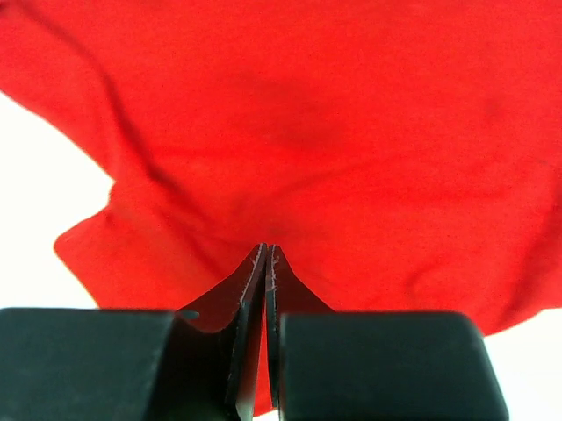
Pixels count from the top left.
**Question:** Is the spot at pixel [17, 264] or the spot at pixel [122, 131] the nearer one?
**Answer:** spot at pixel [122, 131]

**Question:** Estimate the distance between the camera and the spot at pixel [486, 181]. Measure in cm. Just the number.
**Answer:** 17.1

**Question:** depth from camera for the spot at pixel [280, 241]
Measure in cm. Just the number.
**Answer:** 19.2

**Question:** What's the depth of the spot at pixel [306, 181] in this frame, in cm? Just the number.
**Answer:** 18.0

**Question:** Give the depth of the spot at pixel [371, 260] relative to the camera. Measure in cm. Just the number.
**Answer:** 18.9

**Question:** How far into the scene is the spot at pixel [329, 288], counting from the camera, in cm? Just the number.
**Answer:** 19.8

